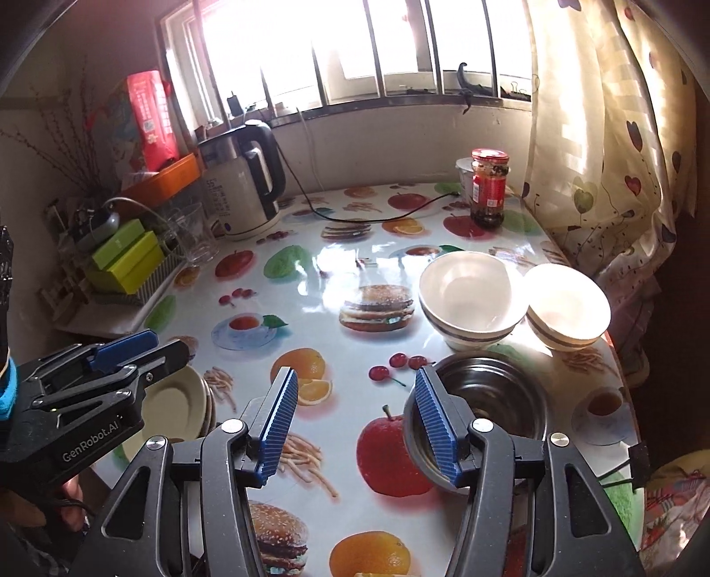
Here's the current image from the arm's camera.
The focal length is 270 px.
Please tell me whether the point at (569, 377) or the point at (364, 200) is farther from the camera. Answer in a sentence.
Answer:
As for the point at (569, 377) and the point at (364, 200), the farther away is the point at (364, 200).
What's the distance to the point at (454, 416) from the camera position? Answer in a sentence.
Answer:
From where the picture was taken, the point at (454, 416) is about 0.080 metres away.
Estimate the distance that separates the point at (364, 200) and the point at (569, 377). Answer in a sentence.
Answer:
Going straight from the point at (364, 200) to the point at (569, 377) covers 0.528 metres.
depth from camera for the point at (385, 392)
Answer in a sentence.
Answer:
The estimated depth of the point at (385, 392) from the camera is 0.259 metres.
Need depth of the point at (302, 235) from the camera. Answer in a sentence.
Answer:
The point at (302, 235) lies at roughly 0.511 metres from the camera.
From where this photo was taken, how far away is the point at (495, 182)? Answer in a sentence.
Answer:
From the lens, the point at (495, 182) is about 0.375 metres away.
